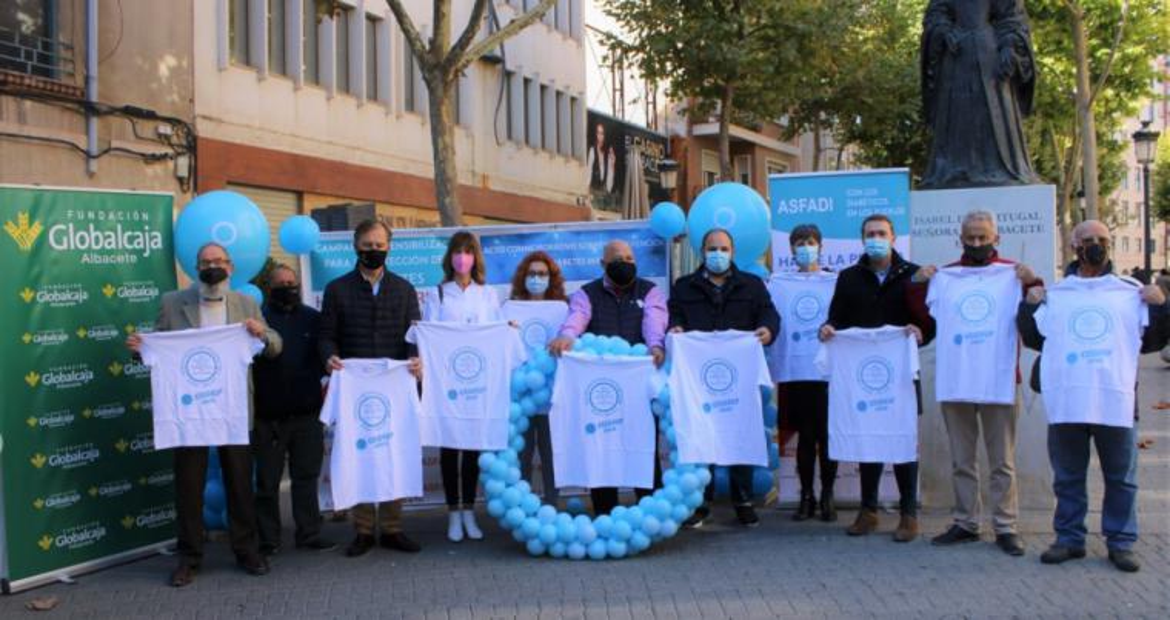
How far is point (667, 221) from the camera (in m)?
9.578
